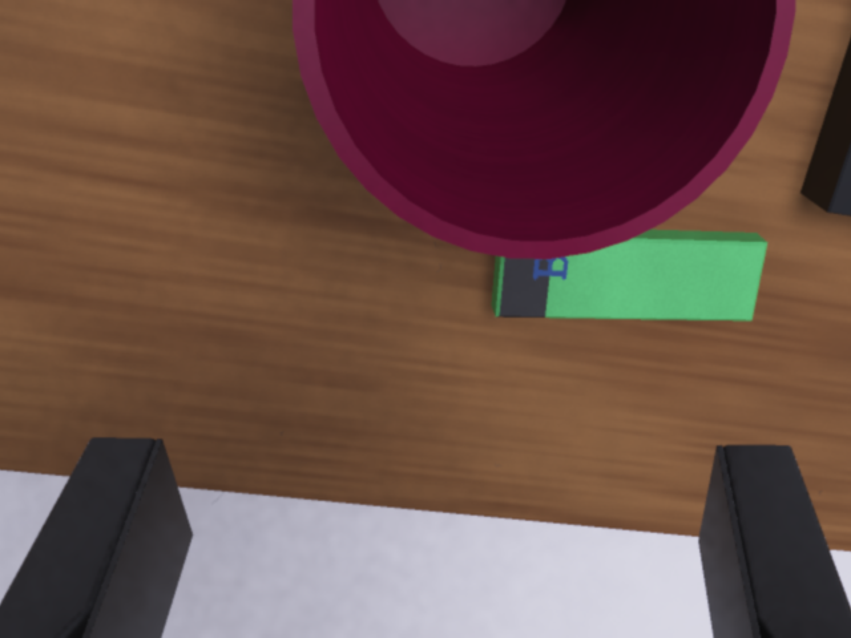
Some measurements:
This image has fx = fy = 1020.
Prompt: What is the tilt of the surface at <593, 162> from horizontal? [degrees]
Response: 83

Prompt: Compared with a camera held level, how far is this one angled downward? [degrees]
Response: 65

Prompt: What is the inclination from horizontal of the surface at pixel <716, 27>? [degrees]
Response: 83

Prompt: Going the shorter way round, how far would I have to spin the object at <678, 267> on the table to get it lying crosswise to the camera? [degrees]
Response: 3

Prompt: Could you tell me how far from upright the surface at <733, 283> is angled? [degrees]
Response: 90

